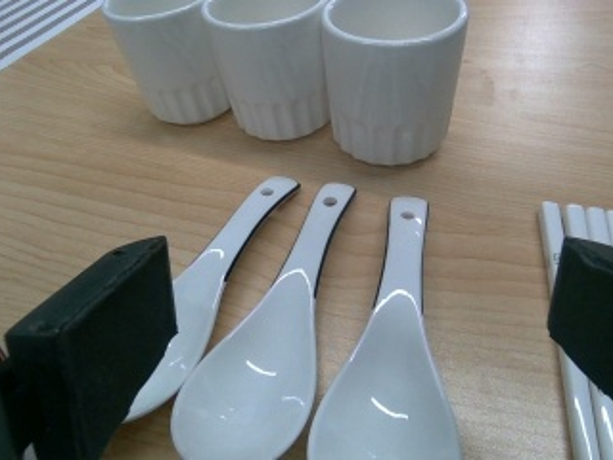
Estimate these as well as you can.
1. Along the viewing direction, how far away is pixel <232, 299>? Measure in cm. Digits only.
17.6
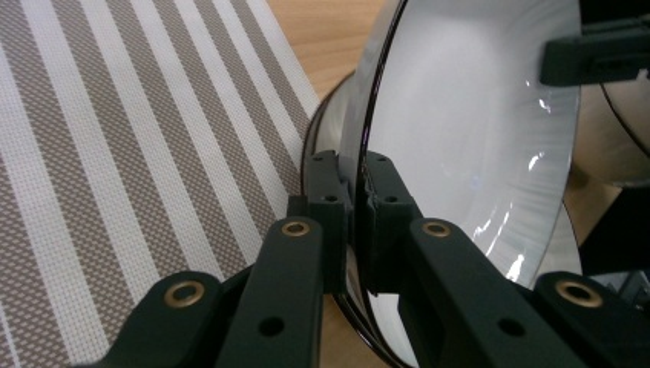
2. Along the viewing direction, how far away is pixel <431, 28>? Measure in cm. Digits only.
13.8
